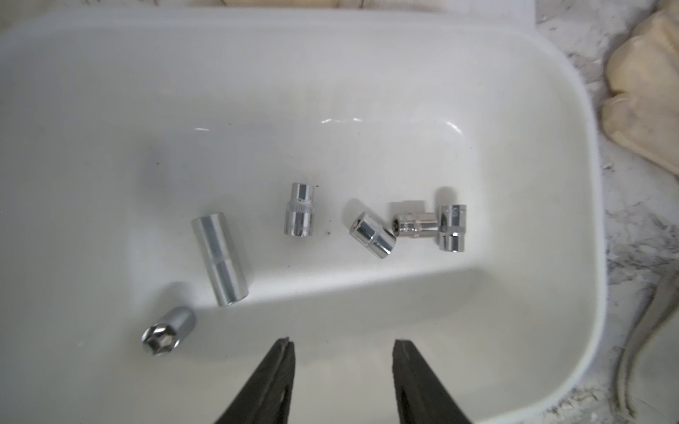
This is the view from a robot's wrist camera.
**distance from camera to the storage box in mm?**
108 millimetres

**distance from camera to the hex-mouthed socket at column 167, row 332 in mm?**
131 millimetres

**distance from camera to the long socket at column 219, row 261 in mm?**
134 millimetres

**distance from camera to the short socket at column 299, row 214 in mm?**
149 millimetres

**Please, the length of the long socket at column 219, row 261 in mm?**
49 millimetres

**Tell me how wide the short socket at column 299, row 214 is. (Unit: mm)**
16 millimetres

